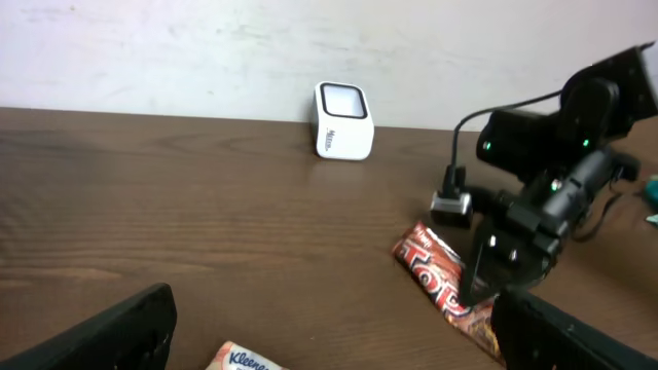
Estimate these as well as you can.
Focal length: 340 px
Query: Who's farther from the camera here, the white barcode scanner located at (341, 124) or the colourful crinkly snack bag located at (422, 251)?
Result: The white barcode scanner.
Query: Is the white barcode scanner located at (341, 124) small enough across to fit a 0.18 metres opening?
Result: Yes.
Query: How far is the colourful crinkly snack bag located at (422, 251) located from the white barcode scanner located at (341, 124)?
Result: 23.4 centimetres.
